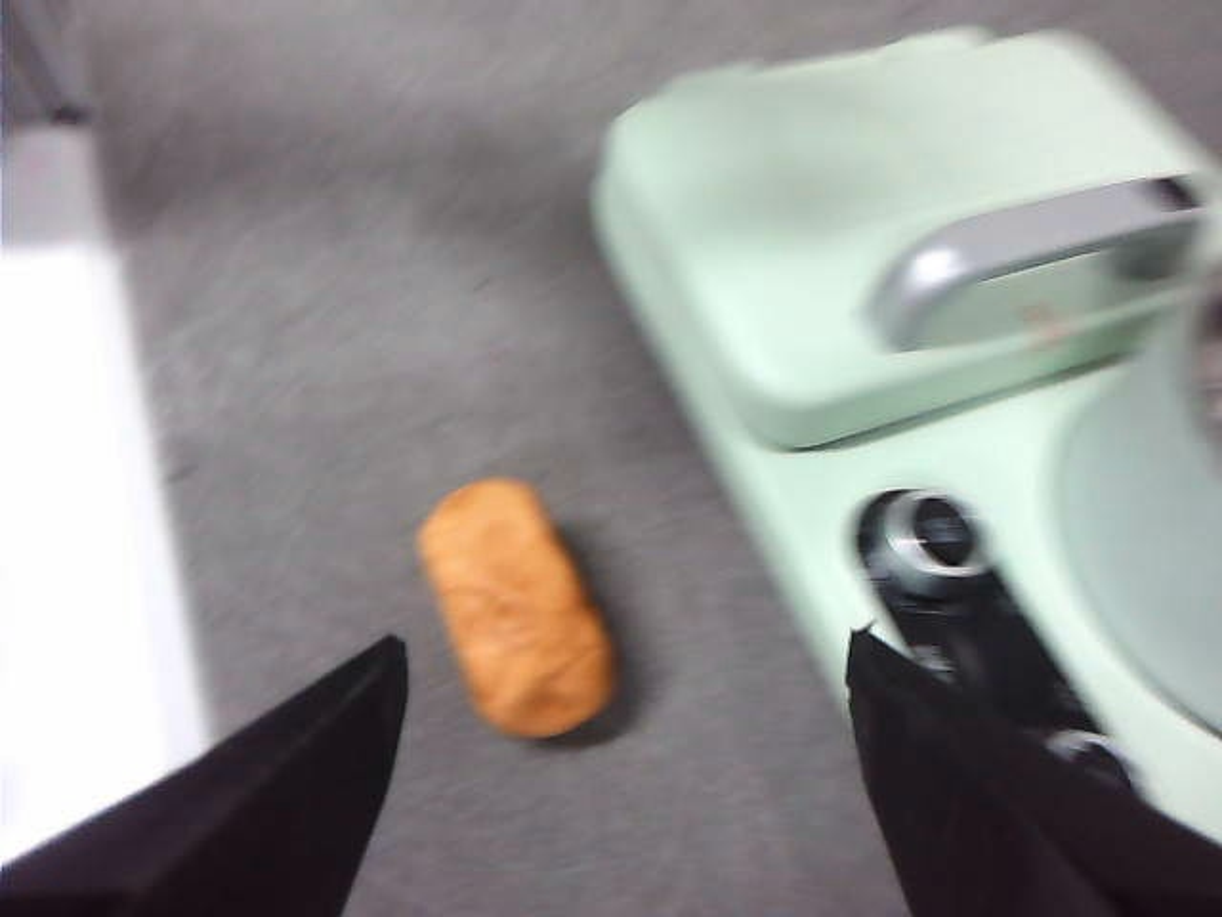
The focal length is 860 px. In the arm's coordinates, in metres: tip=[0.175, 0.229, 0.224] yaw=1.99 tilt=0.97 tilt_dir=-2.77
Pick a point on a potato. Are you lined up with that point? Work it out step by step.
Potato: at (518, 604)
Going straight down, the gripper lands at: (573, 881)
Error right in the image ≈ -0.024 m
Error up in the image ≈ 0.078 m
Image right, in the arm's axes = (cos(yaw), sin(yaw)) = (cos(1.99), sin(1.99)) = (-0.407, 0.913)
Image up, in the arm's axes = (-sin(yaw), cos(yaw)) = (-0.913, -0.407)
Move = error right × image right + error up × image up = -0.024 × (-0.407, 0.913) + 0.078 × (-0.913, -0.407) = (-0.061, -0.054) m
Goal = tip + move = (0.175, 0.229) + (-0.061, -0.054) = (0.114, 0.175) m
Length of the move = √((-0.061)² + (-0.054)²) = 0.081 m
Lined up (within 0.02 m)? 0.081 ≥ 0.02, so no
